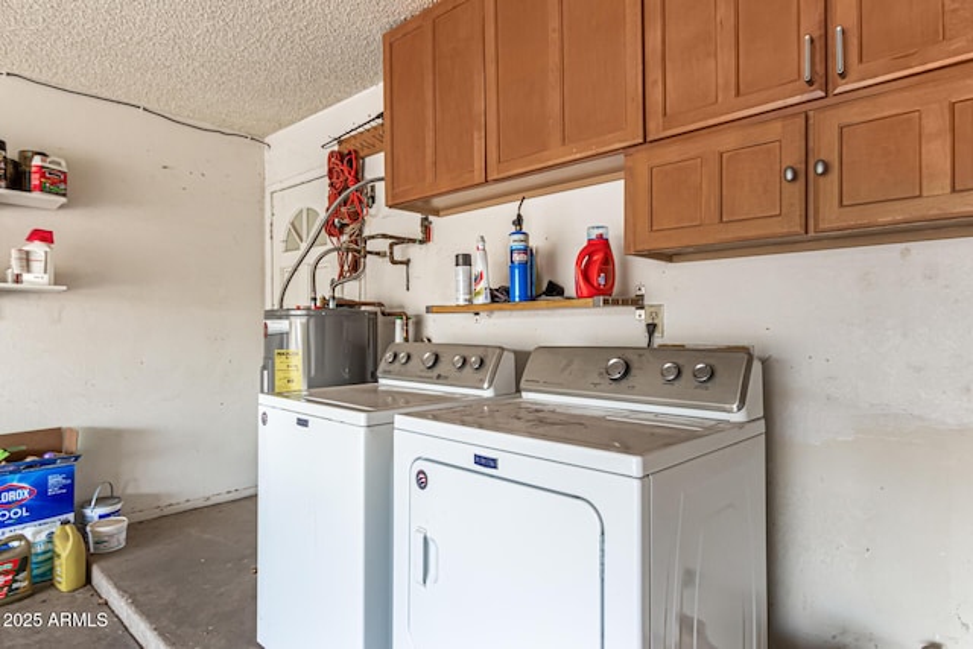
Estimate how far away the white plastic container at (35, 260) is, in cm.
276.8
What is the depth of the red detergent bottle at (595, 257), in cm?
185.4
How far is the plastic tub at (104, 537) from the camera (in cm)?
280.5
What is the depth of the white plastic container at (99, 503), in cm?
295.9
